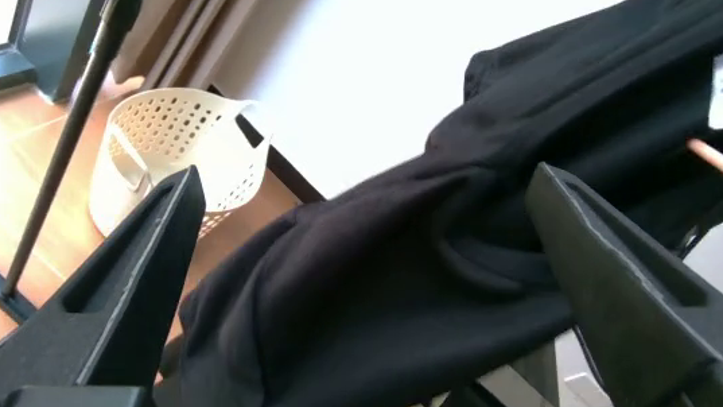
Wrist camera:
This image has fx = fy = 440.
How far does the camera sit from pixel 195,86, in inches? It's about 53.9 in away.
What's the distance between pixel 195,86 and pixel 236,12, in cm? It's about 29.8 cm.
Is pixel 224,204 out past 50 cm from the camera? yes
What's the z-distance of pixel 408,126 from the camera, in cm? I'd estimate 136.9 cm.
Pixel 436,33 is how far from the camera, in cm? About 119.8 cm.
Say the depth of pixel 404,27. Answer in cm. That's 121.5 cm.
